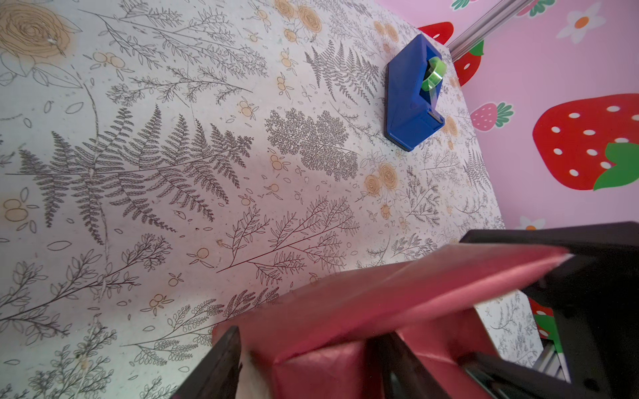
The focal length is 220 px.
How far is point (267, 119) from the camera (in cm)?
24.5
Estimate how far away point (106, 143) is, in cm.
16.7
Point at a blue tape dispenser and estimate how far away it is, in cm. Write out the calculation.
Location: (416, 72)
Edges: (387, 91), (438, 93)
Size in pixels = sqrt((438 - 387)^2 + (93 - 91)^2) = 51 px
Physical size: about 7.6 cm
Depth = focal length * physical size / size in pixels = 220 * 7.6 / 51 = 32.8 cm
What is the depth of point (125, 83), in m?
0.182
